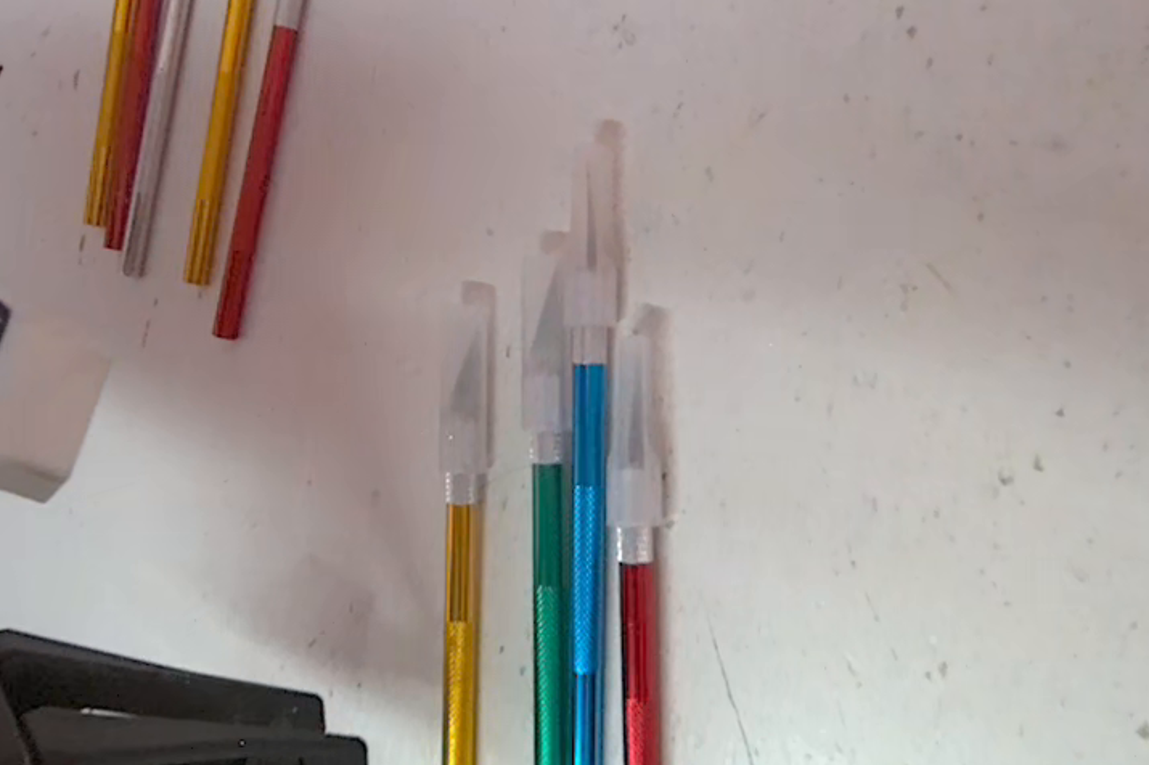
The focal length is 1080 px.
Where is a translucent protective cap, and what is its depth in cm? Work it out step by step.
Pixel: (542, 304)
Endpoints: (543, 235), (546, 442)
Span in pixels = √((546 − 543)² + (442 − 235)²) = 207 px
Real span ≈ 4.9 cm
Distance from the camera = focal length × real span / span in pixels = 1080 × 4.9 / 207 = 25.6 cm
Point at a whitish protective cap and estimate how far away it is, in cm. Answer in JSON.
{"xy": [466, 391], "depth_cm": 28.8}
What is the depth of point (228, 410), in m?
0.350
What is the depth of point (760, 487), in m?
0.234
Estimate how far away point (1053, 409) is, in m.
0.199
